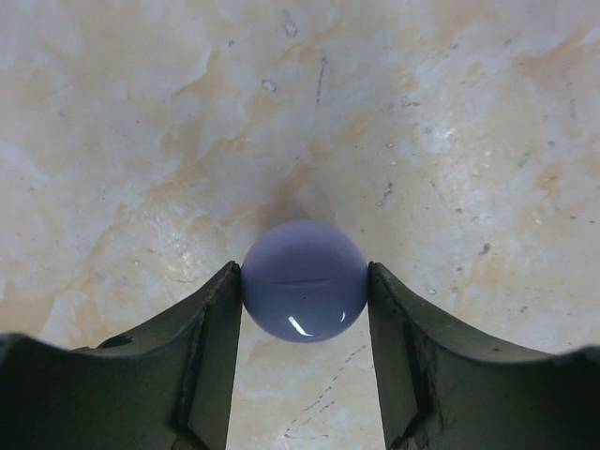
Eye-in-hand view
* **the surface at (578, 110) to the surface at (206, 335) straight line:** 172 mm.
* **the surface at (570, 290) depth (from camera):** 173 mm.
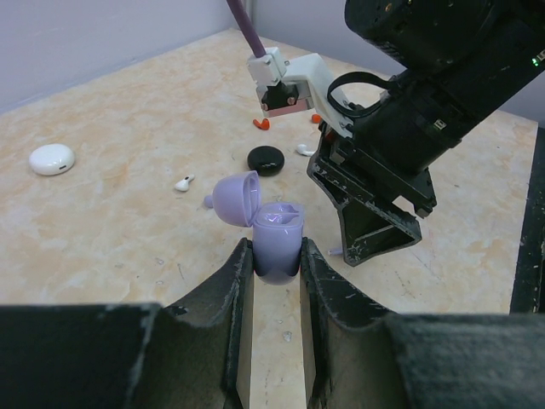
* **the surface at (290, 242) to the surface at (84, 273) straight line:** 273 mm.
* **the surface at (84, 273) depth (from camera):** 317 mm.
